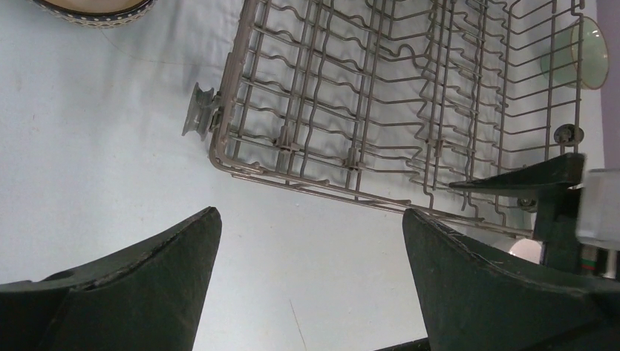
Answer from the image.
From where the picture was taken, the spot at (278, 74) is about 33.9 centimeters away.
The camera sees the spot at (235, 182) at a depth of 31.6 centimeters.
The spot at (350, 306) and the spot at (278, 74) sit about 27.1 centimeters from each other.
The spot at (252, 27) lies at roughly 32.8 centimeters from the camera.
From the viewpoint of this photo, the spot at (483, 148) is 47.3 centimeters away.
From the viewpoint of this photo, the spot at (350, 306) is 36.6 centimeters away.
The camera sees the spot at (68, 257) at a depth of 25.5 centimeters.
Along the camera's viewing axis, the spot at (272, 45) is 33.8 centimeters out.
